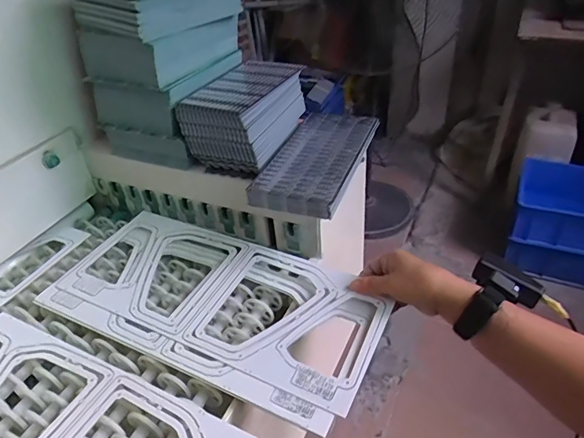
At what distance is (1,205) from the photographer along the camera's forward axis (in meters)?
0.64

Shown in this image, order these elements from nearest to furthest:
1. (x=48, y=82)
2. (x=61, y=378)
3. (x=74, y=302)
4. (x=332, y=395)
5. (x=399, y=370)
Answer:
(x=332, y=395) → (x=61, y=378) → (x=74, y=302) → (x=48, y=82) → (x=399, y=370)

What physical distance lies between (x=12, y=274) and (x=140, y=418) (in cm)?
35.2

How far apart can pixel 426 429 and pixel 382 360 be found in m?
0.30

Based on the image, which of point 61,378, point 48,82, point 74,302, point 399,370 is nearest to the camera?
point 61,378

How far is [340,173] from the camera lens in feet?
1.79

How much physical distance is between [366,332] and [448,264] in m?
1.47

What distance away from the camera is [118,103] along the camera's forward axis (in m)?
0.62

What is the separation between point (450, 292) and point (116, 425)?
1.211 ft

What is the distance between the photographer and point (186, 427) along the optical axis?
423 mm

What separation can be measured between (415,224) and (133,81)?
1.80 metres

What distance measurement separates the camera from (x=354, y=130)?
646 mm

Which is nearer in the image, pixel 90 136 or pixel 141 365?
pixel 141 365

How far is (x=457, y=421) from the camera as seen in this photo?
4.299ft

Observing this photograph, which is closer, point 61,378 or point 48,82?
point 61,378

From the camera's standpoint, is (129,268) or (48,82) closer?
(129,268)

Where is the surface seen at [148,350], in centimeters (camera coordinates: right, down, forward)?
(-16.0, 14.7, 49.4)

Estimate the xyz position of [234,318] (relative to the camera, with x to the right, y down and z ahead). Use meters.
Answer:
(-0.072, 0.123, 0.550)

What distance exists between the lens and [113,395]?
0.46 m

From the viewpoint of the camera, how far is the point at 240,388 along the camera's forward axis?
448 mm

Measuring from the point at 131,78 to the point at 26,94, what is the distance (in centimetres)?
19.1

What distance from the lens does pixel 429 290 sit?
19.23 inches

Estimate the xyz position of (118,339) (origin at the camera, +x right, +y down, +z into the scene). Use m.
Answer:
(-0.201, 0.140, 0.514)
